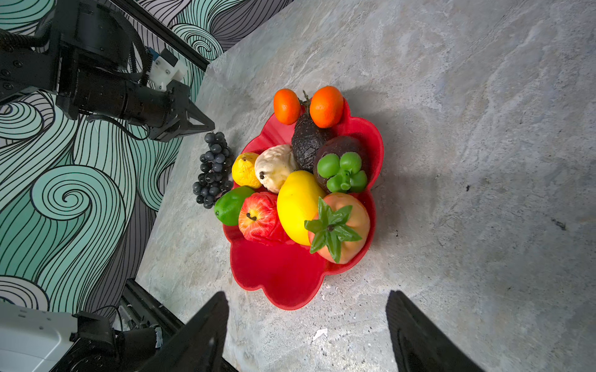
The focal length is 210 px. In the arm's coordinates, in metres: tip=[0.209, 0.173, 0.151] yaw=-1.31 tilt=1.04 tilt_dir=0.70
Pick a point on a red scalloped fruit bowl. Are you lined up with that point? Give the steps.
Red scalloped fruit bowl: at (280, 267)
Spot straight below the gripper: (393, 295)
Offset right in the picture ≈ -0.131 m
Offset up in the picture ≈ 0.027 m
Picture right, in the arm's axes = (cos(yaw), sin(yaw)) = (cos(-1.31), sin(-1.31)) = (0.258, -0.966)
Picture up, in the arm's axes = (-sin(yaw), cos(yaw)) = (0.966, 0.258)
Move = offset right × picture right + offset up × picture up = -0.131 × (0.258, -0.966) + 0.027 × (0.966, 0.258) = (-0.008, 0.134) m
New position = tip + move = (0.209, 0.173) + (-0.008, 0.134) = (0.201, 0.307) m
Distance to move = √((-0.008)² + 0.134²) = 0.134 m
Lined up (within 0.02 m)? 0.134 ≥ 0.02, so no
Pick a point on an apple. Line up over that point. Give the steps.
Apple: at (259, 223)
Spot straight below the gripper: (393, 295)
Offset right in the picture ≈ -0.133 m
Offset up in the picture ≈ 0.073 m
Picture right, in the arm's axes = (cos(yaw), sin(yaw)) = (cos(-1.31), sin(-1.31)) = (0.258, -0.966)
Picture up, in the arm's axes = (-sin(yaw), cos(yaw)) = (0.966, 0.258)
Move = offset right × picture right + offset up × picture up = -0.133 × (0.258, -0.966) + 0.073 × (0.966, 0.258) = (0.036, 0.147) m
New position = tip + move = (0.209, 0.173) + (0.036, 0.147) = (0.245, 0.320) m
Distance to move = √(0.036² + 0.147²) = 0.151 m
Lined up to begin with (within 0.02 m)? 0.151 ≥ 0.02, so no
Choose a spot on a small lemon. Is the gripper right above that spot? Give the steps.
Small lemon: at (243, 168)
Spot straight below the gripper: (393, 295)
Offset right in the picture ≈ -0.174 m
Offset up in the picture ≈ 0.156 m
Picture right, in the arm's axes = (cos(yaw), sin(yaw)) = (cos(-1.31), sin(-1.31)) = (0.258, -0.966)
Picture up, in the arm's axes = (-sin(yaw), cos(yaw)) = (0.966, 0.258)
Move = offset right × picture right + offset up × picture up = -0.174 × (0.258, -0.966) + 0.156 × (0.966, 0.258) = (0.106, 0.208) m
New position = tip + move = (0.209, 0.173) + (0.106, 0.208) = (0.315, 0.381) m
Distance to move = √(0.106² + 0.208²) = 0.233 m
Lined up (within 0.02 m)? 0.233 ≥ 0.02, so no
